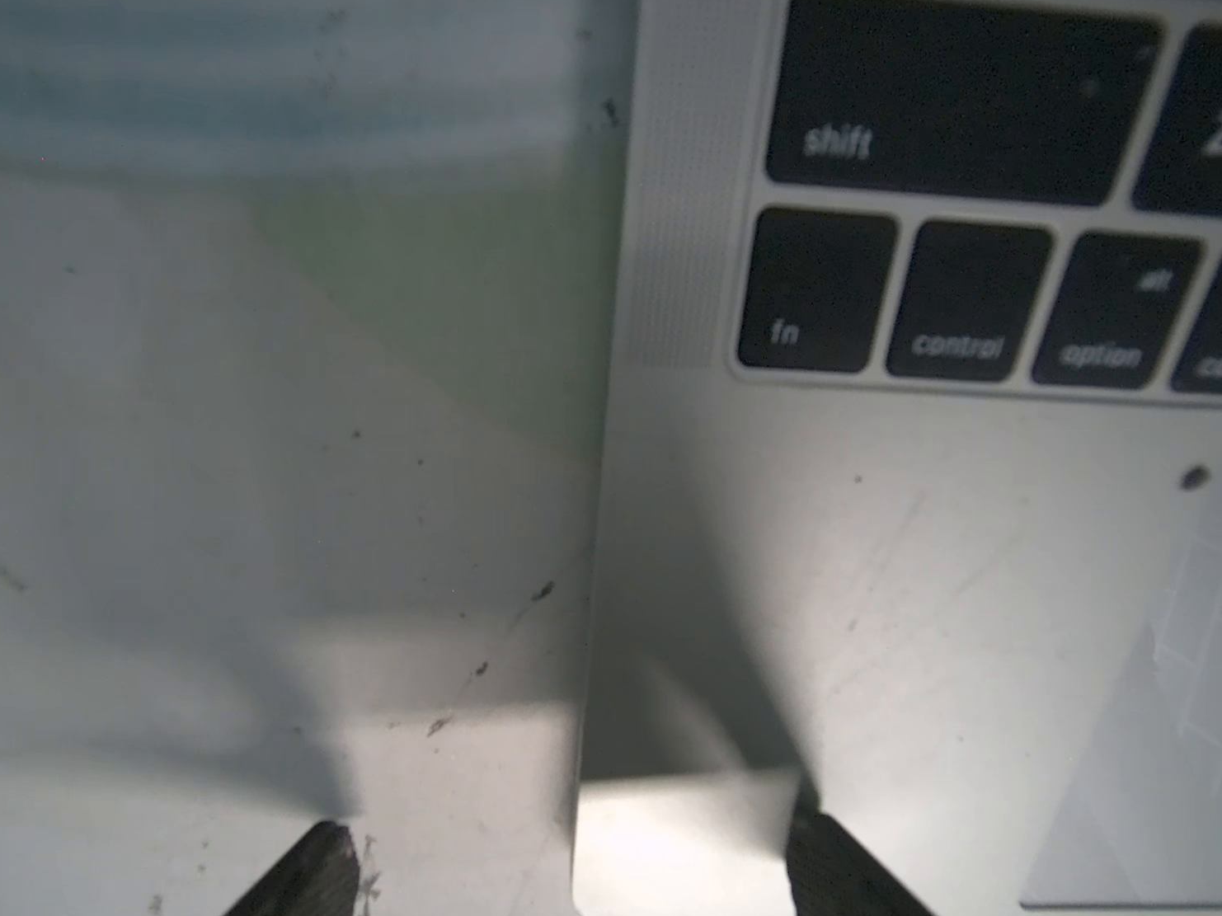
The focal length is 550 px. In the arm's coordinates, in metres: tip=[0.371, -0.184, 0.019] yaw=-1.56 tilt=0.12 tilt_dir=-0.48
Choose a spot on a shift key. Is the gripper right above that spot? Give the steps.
Shift key: pixel (946, 104)
Spot straight below the gripper: (572, 826)
Error right in the image ≈ 0.039 m
Error up in the image ≈ 0.099 m
Image right, in the arm's axes = (cos(yaw), sin(yaw)) = (cos(-1.56), sin(-1.56)) = (0.011, -1.000)
Image up, in the arm's axes = (-sin(yaw), cos(yaw)) = (1.000, 0.011)
Move = error right × image right + error up × image up = 0.039 × (0.011, -1.000) + 0.099 × (1.000, 0.011) = (0.099, -0.038) m
Target = tip + move = (0.371, -0.184) + (0.099, -0.038) = (0.470, -0.222) m
Distance to move = √(0.099² + (-0.038)²) = 0.106 m
Lined up (within 0.02 m)? 0.106 ≥ 0.02, so no
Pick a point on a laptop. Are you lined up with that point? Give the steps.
Laptop: pixel (868, 581)
Spot straight below the gripper: (572, 826)
Error right in the image ≈ 0.042 m
Error up in the image ≈ 0.044 m
Image right, in the arm's axes = (cos(yaw), sin(yaw)) = (cos(-1.56), sin(-1.56)) = (0.011, -1.000)
Image up, in the arm's axes = (-sin(yaw), cos(yaw)) = (1.000, 0.011)
Move = error right × image right + error up × image up = 0.042 × (0.011, -1.000) + 0.044 × (1.000, 0.011) = (0.044, -0.042) m
Target = tip + move = (0.371, -0.184) + (0.044, -0.042) = (0.415, -0.226) m
Distance to move = √(0.044² + (-0.042)²) = 0.061 m
Lined up (within 0.02 m)? 0.061 ≥ 0.02, so no
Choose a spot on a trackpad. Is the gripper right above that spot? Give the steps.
Trackpad: pixel (1213, 712)
Spot straight below the gripper: (572, 826)
Error right in the image ≈ 0.105 m
Error up in the image ≈ 0.021 m
Image right, in the arm's axes = (cos(yaw), sin(yaw)) = (cos(-1.56), sin(-1.56)) = (0.011, -1.000)
Image up, in the arm's axes = (-sin(yaw), cos(yaw)) = (1.000, 0.011)
Move = error right × image right + error up × image up = 0.105 × (0.011, -1.000) + 0.021 × (1.000, 0.011) = (0.022, -0.105) m
Target = tip + move = (0.371, -0.184) + (0.022, -0.105) = (0.393, -0.289) m
Distance to move = √(0.022² + (-0.105)²) = 0.107 m
Lined up (within 0.02 m)? 0.107 ≥ 0.02, so no
